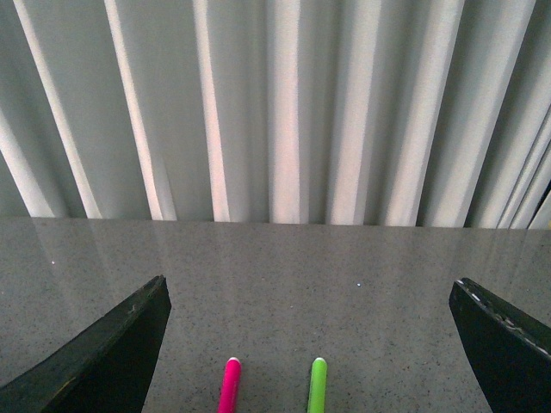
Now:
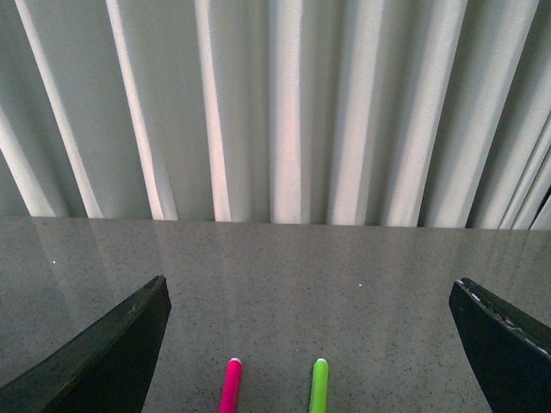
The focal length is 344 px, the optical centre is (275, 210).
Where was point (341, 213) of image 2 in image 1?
[340, 213]
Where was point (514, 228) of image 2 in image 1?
[512, 227]
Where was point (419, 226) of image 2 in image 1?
[418, 226]
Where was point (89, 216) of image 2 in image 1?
[89, 216]
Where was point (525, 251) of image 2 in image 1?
[524, 250]
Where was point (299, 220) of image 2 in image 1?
[298, 220]
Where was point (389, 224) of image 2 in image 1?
[388, 223]
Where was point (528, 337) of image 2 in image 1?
on the gripper
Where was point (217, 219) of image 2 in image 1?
[216, 219]
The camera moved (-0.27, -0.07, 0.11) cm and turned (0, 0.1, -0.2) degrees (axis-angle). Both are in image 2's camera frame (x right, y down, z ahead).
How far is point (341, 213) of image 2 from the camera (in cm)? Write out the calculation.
Same point in image 1: (340, 213)
Lens distortion: small
Corrected for the turn = (340, 213) rotated by (0, -0.1, 0.2) degrees = (339, 213)
Shift in x = 339 - 341 = -2 px, too small to triangulate
Depth ≈ 65.8 cm
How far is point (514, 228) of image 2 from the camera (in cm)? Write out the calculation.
Same point in image 1: (512, 227)
Lens distortion: small
Corrected for the turn = (512, 227) rotated by (0, -0.1, 0.2) degrees = (511, 228)
Shift in x = 511 - 514 = -3 px, too small to triangulate
Depth ≈ 64.5 cm
